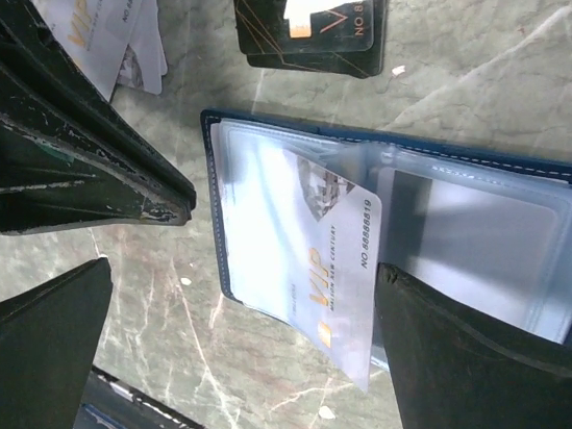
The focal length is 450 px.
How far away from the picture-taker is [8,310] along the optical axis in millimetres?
93

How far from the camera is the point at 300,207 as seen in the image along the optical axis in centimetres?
17.8

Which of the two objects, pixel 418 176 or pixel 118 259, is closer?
pixel 418 176

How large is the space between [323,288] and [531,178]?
0.275 feet

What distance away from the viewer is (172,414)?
0.35 metres

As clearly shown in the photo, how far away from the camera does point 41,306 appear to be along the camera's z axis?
0.323 ft

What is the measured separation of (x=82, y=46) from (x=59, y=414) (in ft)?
0.60

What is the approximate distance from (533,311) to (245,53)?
0.457ft

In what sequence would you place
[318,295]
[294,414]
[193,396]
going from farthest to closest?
[193,396] → [294,414] → [318,295]

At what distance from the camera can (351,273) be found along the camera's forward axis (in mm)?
166

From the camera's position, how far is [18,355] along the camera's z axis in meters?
0.09

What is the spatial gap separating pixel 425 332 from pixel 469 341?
2.0 cm

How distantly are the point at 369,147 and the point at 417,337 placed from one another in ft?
0.25

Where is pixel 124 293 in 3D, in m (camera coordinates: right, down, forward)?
(-0.113, 0.055, 0.310)

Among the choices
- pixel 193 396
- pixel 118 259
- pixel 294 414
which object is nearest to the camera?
pixel 294 414

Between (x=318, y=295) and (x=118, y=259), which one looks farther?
(x=118, y=259)

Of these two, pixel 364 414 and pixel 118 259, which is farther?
pixel 118 259

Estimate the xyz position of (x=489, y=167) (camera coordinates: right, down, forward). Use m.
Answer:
(0.063, -0.015, 0.145)

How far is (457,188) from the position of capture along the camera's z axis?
152 millimetres

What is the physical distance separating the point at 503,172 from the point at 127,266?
9.16 inches

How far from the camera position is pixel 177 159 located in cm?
22.3

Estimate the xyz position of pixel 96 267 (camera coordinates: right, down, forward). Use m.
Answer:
(-0.057, 0.016, 0.133)

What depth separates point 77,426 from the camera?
487mm
